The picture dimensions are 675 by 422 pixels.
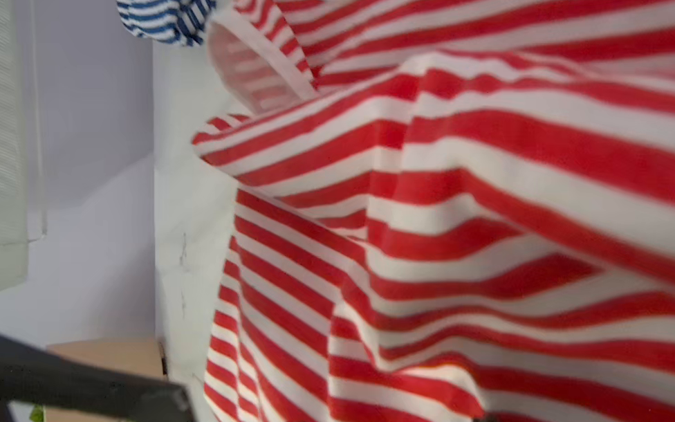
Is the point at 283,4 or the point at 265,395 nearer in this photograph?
the point at 265,395

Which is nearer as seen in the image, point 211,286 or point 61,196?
point 211,286

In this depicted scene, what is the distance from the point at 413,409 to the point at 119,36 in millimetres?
600

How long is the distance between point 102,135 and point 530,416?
63.2 cm

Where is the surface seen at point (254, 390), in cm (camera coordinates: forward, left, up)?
(17.3, 2.8, -5.9)

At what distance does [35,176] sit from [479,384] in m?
0.638

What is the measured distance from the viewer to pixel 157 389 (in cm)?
13.7

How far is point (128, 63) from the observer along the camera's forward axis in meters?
0.602

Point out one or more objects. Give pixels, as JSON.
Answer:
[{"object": "striped cloth", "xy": [627, 237]}]

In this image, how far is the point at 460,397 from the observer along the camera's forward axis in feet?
0.375

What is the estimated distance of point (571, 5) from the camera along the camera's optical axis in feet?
0.323

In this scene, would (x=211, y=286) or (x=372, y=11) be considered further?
(x=211, y=286)

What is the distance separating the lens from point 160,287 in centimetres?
63.4

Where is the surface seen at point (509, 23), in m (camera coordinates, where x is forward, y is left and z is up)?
(0.112, -0.044, 0.045)

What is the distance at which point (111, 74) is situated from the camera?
600mm

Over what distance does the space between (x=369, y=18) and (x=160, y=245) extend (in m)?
0.521

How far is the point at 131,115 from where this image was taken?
62.1 centimetres

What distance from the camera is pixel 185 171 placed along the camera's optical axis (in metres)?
0.464
